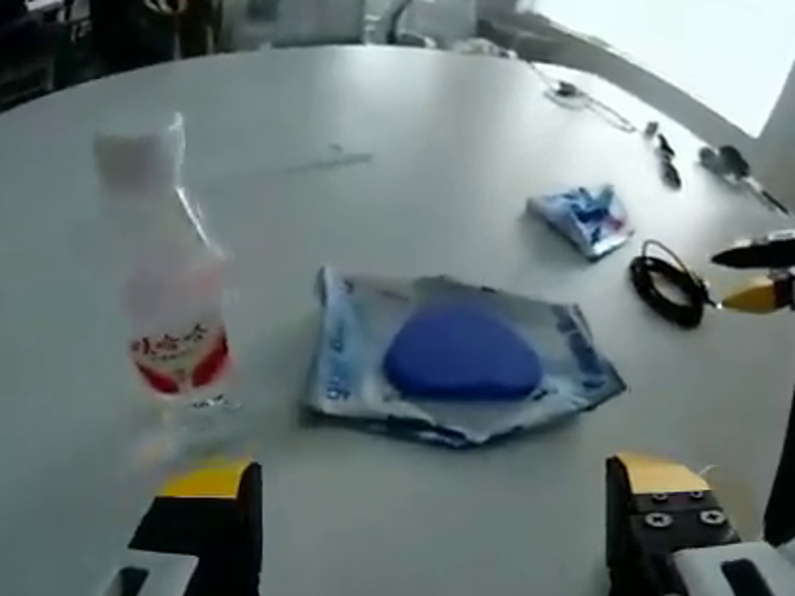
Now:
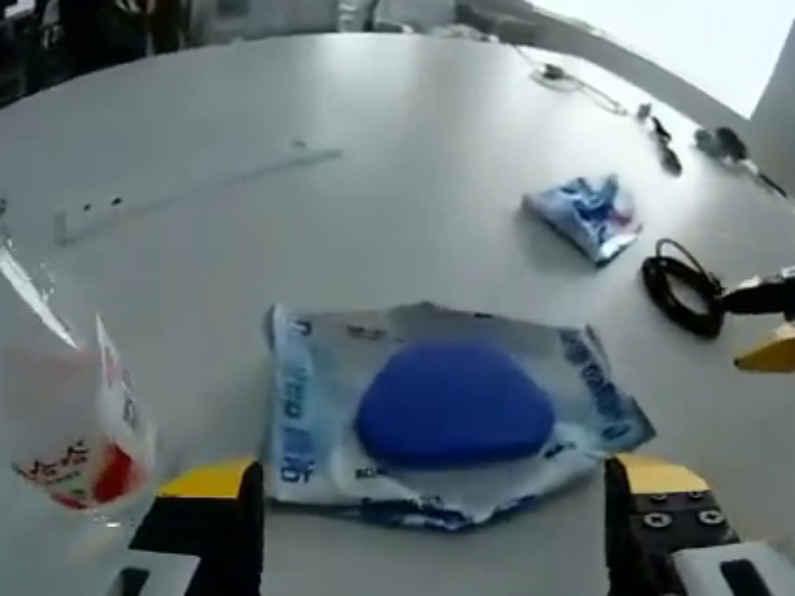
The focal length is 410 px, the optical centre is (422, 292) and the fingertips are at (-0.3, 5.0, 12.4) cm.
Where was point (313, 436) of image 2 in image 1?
[350, 367]
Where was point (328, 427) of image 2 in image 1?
[363, 361]
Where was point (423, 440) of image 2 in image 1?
[436, 377]
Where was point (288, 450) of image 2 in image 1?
[332, 375]
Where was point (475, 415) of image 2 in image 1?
[478, 362]
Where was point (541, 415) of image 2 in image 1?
[532, 368]
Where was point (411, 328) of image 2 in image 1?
[430, 295]
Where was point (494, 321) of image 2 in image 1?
[497, 295]
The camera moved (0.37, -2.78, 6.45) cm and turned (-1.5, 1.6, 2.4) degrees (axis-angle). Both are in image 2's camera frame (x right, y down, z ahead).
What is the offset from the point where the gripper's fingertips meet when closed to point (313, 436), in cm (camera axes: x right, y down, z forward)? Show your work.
Match in image 1: (350, 367)
Lens distortion: too large to triangulate
Estimated depth: about 18.7 cm
Right of the camera: about -5.4 cm
Down from the camera: about 7.0 cm
From the fingertips = (right, down, depth) - fingertips = (-5.4, 7.0, 18.7) - (-0.3, 5.0, 12.4) = (-5.1, 2.0, 6.3) cm
Between the fingers? no
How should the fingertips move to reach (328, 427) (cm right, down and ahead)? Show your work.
Match in image 1: (363, 361)
Lens distortion: too large to triangulate
Estimated depth: about 19.4 cm
Right of the camera: about -4.7 cm
Down from the camera: about 6.7 cm
From the fingertips = (right, down, depth) - fingertips = (-4.7, 6.7, 19.4) - (-0.3, 5.0, 12.4) = (-4.4, 1.7, 7.0) cm
Between the fingers? no
